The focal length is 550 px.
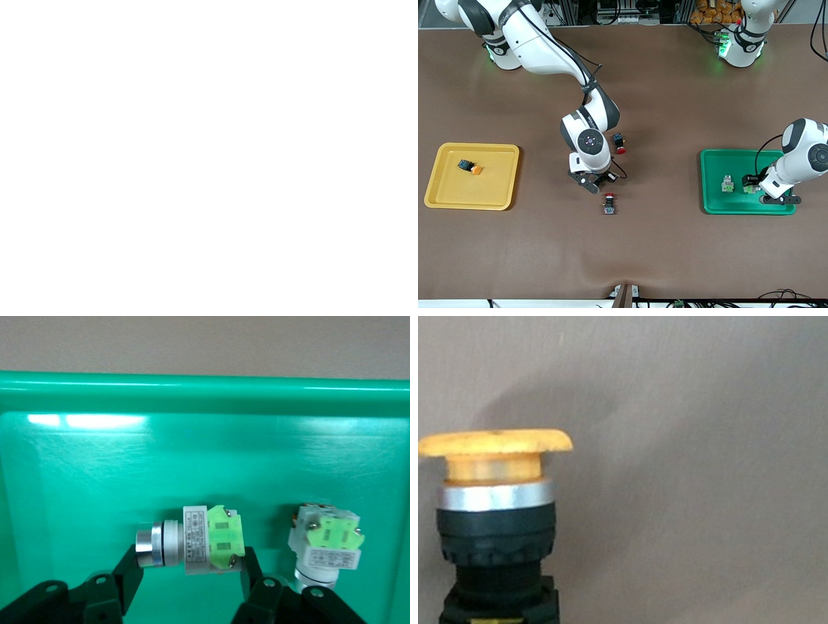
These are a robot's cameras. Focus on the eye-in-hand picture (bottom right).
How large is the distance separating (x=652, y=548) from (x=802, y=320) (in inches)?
3.15

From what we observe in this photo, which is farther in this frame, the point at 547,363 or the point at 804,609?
the point at 804,609

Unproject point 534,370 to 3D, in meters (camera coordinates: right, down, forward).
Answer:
(-0.026, -0.029, 0.158)

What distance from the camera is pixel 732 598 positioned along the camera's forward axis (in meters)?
0.178

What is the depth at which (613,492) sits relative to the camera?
16.7cm

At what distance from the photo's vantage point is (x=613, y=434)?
6.46 inches

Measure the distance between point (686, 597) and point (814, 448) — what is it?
0.059 metres

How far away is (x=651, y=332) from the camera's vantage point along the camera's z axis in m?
0.161

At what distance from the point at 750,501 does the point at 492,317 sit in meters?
0.094

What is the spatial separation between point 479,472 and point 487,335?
0.055 m

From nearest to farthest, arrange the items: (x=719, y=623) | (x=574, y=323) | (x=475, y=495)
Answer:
(x=475, y=495) < (x=574, y=323) < (x=719, y=623)

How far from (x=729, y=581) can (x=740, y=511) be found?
2.2 centimetres

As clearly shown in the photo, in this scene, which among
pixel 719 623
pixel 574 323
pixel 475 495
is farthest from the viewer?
pixel 719 623

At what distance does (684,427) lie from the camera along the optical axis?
0.167 metres

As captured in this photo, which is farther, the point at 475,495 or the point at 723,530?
the point at 723,530

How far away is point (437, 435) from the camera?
118 millimetres

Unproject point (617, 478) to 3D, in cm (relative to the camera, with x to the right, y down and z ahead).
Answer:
(-0.2, 0.3, 16.7)

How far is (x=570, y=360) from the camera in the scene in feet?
0.522

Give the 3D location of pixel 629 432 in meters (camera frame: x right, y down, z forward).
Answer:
(0.002, -0.011, 0.165)

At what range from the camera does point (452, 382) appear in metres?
0.155

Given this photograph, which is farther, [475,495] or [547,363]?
[547,363]

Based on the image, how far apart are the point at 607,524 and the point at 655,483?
0.019m

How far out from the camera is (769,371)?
6.61 inches
